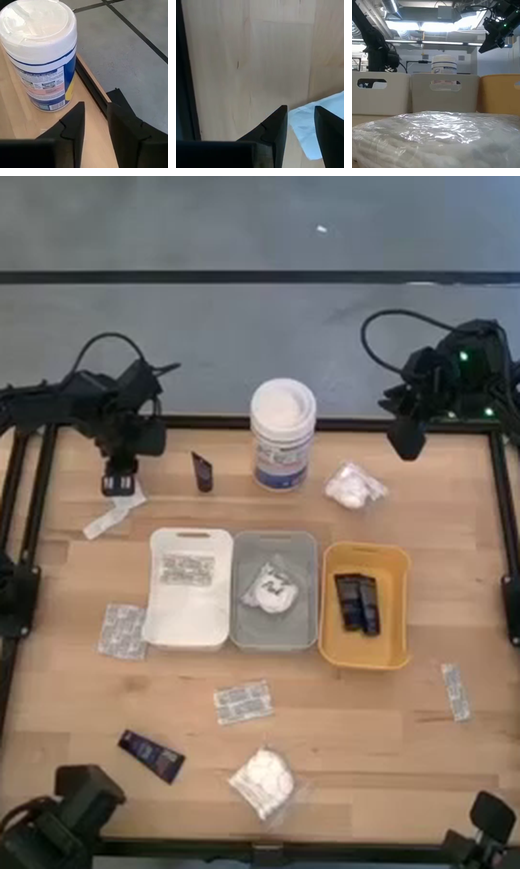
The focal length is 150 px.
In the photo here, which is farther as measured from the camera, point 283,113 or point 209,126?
point 209,126

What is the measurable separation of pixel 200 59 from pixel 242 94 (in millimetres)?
44

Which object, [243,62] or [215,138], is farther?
[215,138]

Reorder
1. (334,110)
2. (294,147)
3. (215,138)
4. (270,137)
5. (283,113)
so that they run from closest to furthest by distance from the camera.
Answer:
1. (270,137)
2. (283,113)
3. (334,110)
4. (294,147)
5. (215,138)

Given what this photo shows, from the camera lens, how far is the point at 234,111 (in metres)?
0.137

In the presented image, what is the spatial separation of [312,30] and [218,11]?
0.231 feet

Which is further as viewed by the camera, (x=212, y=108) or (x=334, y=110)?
(x=212, y=108)

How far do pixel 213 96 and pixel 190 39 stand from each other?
49 mm

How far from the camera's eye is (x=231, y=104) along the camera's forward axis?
5.36 inches

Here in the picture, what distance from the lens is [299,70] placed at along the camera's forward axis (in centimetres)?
11.2

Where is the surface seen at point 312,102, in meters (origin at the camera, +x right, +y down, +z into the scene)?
(0.042, 0.015, 0.115)

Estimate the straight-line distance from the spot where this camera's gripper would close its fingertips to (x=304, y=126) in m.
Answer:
0.023

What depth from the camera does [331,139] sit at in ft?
0.227

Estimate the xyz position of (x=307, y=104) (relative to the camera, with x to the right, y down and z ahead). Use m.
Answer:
(0.038, 0.016, 0.117)

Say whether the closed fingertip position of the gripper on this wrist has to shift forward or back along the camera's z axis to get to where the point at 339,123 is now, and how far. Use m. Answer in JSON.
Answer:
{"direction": "back", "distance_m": 0.035}

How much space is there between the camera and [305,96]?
4.56 inches

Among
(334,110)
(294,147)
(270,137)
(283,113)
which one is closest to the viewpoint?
(270,137)

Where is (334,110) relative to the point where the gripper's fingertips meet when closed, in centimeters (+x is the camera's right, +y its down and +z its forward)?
(2.8, 0.1, 0.4)

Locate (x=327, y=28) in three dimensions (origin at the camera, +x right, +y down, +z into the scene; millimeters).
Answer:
(47, -39, 99)

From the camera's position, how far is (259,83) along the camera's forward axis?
0.407 feet

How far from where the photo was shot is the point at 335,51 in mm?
101

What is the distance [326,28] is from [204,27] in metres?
0.091

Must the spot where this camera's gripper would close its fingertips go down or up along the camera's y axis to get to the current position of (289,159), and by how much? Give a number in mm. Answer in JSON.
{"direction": "down", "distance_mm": 49}

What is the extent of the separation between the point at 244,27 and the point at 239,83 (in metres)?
0.044

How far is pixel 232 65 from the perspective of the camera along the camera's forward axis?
0.414ft

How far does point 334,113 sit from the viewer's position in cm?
11.0

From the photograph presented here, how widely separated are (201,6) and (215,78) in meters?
0.054
